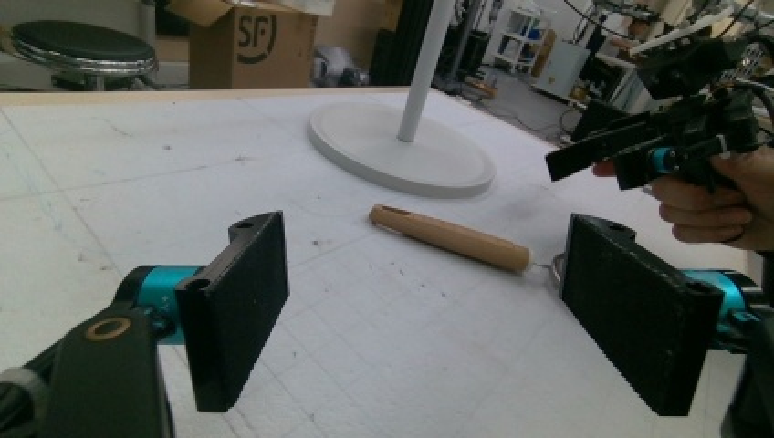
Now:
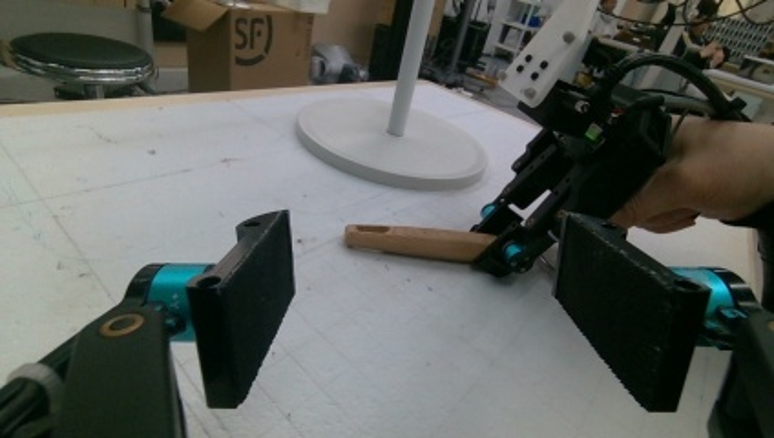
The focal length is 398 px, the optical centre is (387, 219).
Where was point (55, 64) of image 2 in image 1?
[57, 53]
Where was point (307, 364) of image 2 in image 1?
[328, 365]
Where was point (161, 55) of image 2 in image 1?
[163, 49]
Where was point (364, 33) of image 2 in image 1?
[366, 37]
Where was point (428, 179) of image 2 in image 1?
[439, 186]
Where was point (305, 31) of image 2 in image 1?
[309, 32]
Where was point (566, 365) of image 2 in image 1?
[577, 375]
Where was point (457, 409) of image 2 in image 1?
[474, 415]
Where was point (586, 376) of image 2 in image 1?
[596, 386]
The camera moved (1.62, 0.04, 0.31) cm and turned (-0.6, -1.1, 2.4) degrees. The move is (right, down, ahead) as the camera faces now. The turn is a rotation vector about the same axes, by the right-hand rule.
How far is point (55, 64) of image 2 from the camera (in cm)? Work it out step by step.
Match in image 1: (57, 53)
Lens distortion: small
Without the rotation = (57, 53) rotated by (0.6, 1.1, -2.4) degrees = (62, 64)
Disparity in x = 62 - 55 = 7 px, too small to triangulate
Depth ~ 100.3 cm
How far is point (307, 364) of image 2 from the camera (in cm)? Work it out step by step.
Match in image 1: (328, 365)
Lens distortion: small
Without the rotation = (328, 365) rotated by (0.6, 1.1, -2.4) degrees = (342, 362)
Disparity in x = 342 - 307 = 35 px
Pixels from centre = 342 - 387 = -45 px
Depth = (focal length * move right - pixels from centre * move ahead) / disparity = (398 * 1.62 - (-45) * 0.31) / 35 = (644.76 - (-13.95)) / 35 = 658.71 / 35 = 18.8 cm
